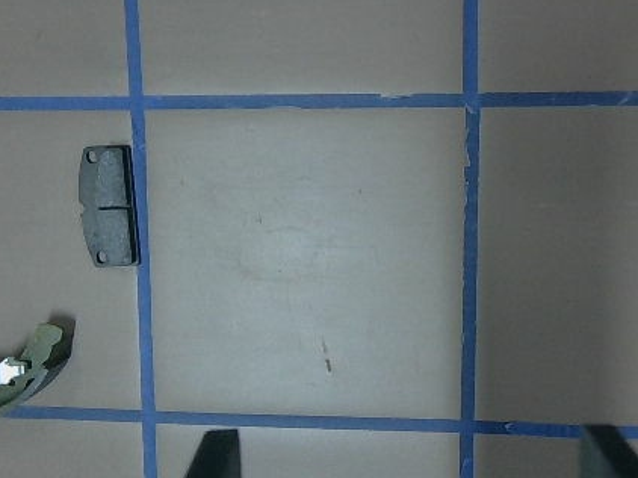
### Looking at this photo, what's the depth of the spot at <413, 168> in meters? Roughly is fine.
0.49

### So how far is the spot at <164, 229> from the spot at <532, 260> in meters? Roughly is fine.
0.27

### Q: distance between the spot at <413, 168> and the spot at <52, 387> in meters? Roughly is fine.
0.32

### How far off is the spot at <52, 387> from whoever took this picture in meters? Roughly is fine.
0.56

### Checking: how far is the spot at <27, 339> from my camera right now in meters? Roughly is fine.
0.55

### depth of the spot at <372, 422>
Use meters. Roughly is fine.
0.53

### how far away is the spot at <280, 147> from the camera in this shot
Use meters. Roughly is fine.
0.50

